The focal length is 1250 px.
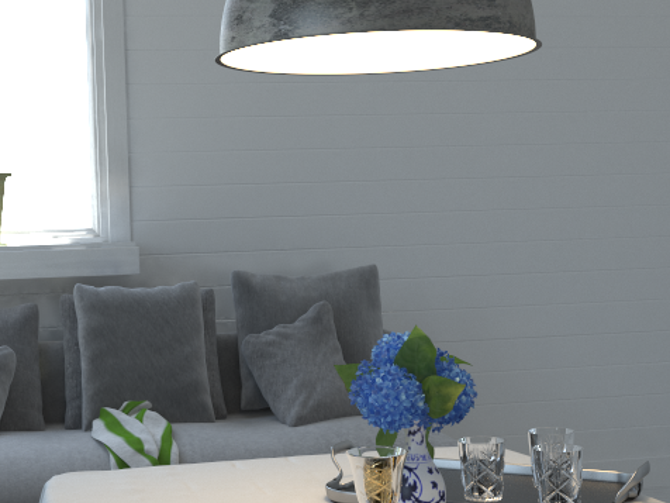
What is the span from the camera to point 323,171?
220 inches

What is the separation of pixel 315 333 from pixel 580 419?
64.8 inches

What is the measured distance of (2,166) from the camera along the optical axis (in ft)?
17.3

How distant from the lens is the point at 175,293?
4.86 metres

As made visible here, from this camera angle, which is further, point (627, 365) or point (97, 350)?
point (627, 365)

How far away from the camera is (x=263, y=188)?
5511 millimetres

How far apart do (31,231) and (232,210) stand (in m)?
0.88

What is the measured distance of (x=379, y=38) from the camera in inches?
103

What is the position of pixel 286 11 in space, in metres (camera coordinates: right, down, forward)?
(-0.08, -0.40, 2.09)

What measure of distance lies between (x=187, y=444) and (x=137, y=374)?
0.49 m

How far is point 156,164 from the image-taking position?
17.7 feet

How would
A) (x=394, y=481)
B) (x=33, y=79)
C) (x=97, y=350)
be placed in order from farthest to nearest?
(x=33, y=79) → (x=97, y=350) → (x=394, y=481)

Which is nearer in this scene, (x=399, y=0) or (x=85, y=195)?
(x=399, y=0)

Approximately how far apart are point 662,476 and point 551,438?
3.69 m

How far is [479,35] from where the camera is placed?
2.53 metres

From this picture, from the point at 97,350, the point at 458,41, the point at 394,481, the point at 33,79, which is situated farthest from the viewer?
the point at 33,79

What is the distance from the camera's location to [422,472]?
91.8 inches

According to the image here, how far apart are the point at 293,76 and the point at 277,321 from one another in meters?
1.18

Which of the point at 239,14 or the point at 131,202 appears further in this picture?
the point at 131,202

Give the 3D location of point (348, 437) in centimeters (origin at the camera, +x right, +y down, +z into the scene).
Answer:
(4, 65, 442)

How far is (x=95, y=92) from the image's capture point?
210 inches

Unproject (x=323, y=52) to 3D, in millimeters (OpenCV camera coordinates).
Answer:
(-26, -414, 2606)

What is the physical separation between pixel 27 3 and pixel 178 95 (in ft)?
2.49
